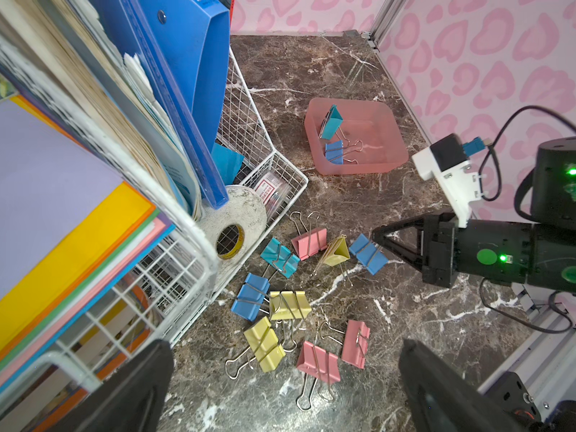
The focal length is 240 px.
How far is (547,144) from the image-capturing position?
0.201 metres

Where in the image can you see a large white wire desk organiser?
(193,228)

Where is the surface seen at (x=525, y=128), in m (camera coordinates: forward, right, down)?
(0.475, 0.465, -0.160)

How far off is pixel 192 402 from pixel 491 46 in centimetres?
75.9

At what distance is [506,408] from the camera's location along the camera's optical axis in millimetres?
365

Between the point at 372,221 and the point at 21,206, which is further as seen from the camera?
the point at 372,221

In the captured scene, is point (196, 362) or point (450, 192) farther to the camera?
point (196, 362)

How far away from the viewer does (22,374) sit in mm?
90

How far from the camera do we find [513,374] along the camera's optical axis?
38.8 centimetres

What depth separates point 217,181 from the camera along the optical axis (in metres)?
0.230

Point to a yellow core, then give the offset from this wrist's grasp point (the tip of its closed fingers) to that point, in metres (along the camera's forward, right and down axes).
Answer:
(238, 244), offset (0.205, -0.061, -0.017)

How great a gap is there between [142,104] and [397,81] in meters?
0.715

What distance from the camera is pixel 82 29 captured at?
4.73 inches

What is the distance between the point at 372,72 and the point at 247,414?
662mm

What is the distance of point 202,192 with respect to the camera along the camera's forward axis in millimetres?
226

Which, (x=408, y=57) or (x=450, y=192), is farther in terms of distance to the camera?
(x=408, y=57)

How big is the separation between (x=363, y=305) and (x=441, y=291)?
0.520 feet

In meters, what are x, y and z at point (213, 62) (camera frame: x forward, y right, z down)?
(0.209, -0.065, -0.125)

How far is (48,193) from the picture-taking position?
110 millimetres
